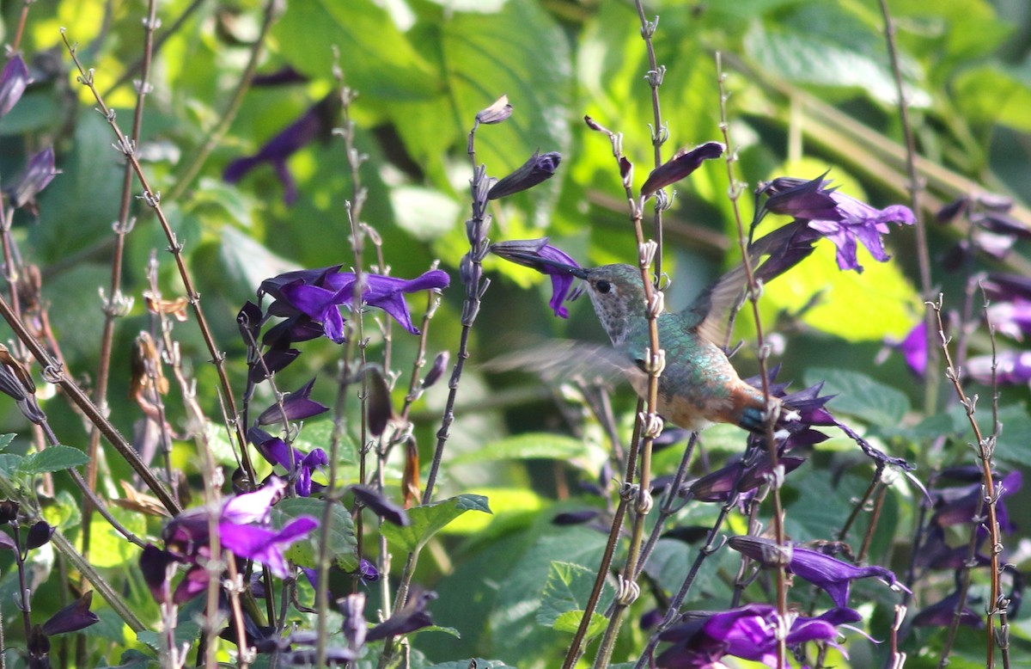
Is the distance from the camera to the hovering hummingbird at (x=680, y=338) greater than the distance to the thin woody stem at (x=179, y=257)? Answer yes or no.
Yes
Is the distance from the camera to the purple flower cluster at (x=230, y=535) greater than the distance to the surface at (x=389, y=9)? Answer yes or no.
No
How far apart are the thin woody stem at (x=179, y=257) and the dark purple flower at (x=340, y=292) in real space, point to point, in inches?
The distance of the thin woody stem at (x=179, y=257) from the dark purple flower at (x=340, y=292) is about 1.7 in.
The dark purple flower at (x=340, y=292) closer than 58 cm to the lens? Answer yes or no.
Yes
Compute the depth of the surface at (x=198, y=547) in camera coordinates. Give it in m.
The surface at (x=198, y=547) is at a depth of 0.368 m.
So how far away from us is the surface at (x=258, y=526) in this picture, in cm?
The camera is separated from the surface at (x=258, y=526) by 36.5 cm.
